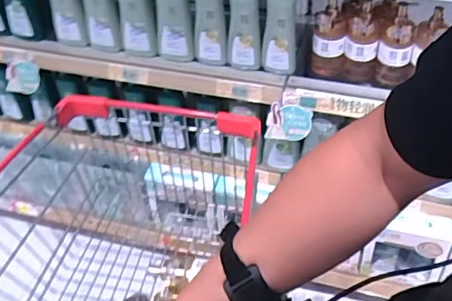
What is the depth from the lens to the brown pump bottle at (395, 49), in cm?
109.5
